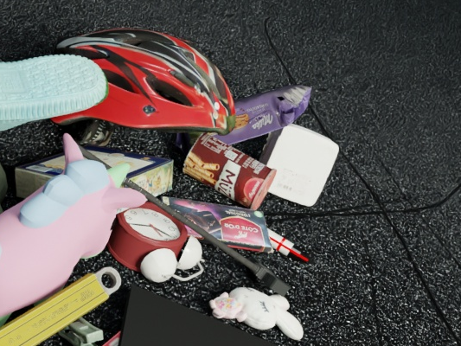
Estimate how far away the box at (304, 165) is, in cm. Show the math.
Endpoints: (310, 130), (282, 198)
True size ≈ 11.7 cm
Size in the image = √((310 - 282)² + (198 - 130)²) = 74 px
Focal length ≈ 790 px
Depth = focal length · true size / size in the image = 790 · 11.7 / 74 = 124.9 cm
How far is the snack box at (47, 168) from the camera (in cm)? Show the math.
Endpoints: (14, 174), (173, 169)
True size ≈ 20.0 cm
Size in the image = √((173 - 14)² + (174 - 169)²) = 159 px
Depth = focal length · true size / size in the image = 790 · 20.0 / 159 = 99.4 cm
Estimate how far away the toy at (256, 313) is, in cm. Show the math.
Endpoints: (209, 302), (303, 329)
True size ≈ 11.6 cm
Size in the image = √((303 - 209)² + (329 - 302)²) = 98 px
Depth = focal length · true size / size in the image = 790 · 11.6 / 98 = 93.5 cm
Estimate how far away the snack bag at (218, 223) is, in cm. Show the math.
Endpoints: (161, 199), (264, 216)
True size ≈ 14.0 cm
Size in the image = √((264 - 161)² + (216 - 199)²) = 104 px
Depth = focal length · true size / size in the image = 790 · 14.0 / 104 = 106.3 cm
